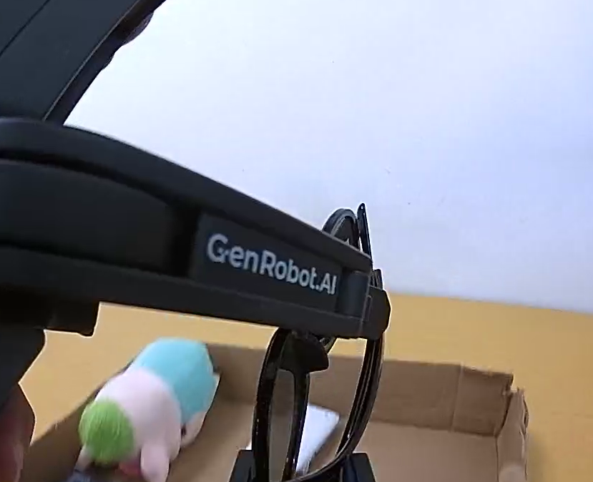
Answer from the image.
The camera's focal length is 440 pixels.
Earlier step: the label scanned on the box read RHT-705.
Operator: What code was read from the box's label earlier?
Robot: RHT-705
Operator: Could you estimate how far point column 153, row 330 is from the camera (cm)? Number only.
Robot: 77.9
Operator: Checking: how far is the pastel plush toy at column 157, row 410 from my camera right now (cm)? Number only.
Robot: 38.6
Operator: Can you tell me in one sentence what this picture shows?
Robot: A black gripper labelled GenRobot.AI is held over an open cardboard box with a pastel plush toy inside.
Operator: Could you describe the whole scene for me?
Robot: A black gripper arm with white GenRobot.AI lettering stretches across the view above an open cardboard box. Inside the box are a soft toy in blue, pink and green and a white item partly hidden by the gripper. The box sits on a yellowish surface in front of a plain pale wall.
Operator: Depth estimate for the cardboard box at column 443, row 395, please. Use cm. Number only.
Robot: 44.8
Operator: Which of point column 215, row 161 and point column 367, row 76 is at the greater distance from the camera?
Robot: point column 215, row 161
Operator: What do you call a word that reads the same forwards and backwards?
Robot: A palindrome
